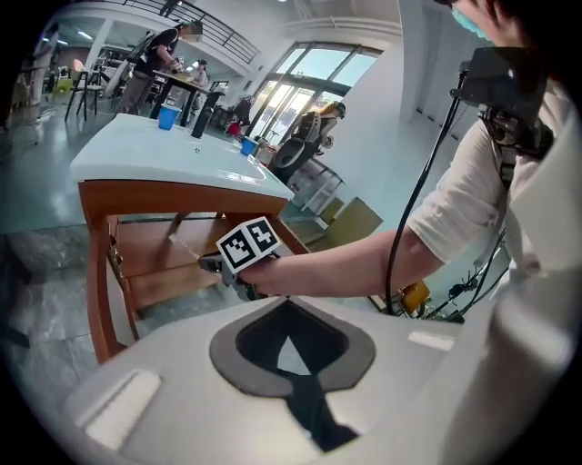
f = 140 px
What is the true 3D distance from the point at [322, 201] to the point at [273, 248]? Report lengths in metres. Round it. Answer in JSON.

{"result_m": 2.1}

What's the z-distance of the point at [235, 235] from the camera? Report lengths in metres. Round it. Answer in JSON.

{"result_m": 0.2}

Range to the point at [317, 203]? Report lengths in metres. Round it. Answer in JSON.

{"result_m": 2.3}

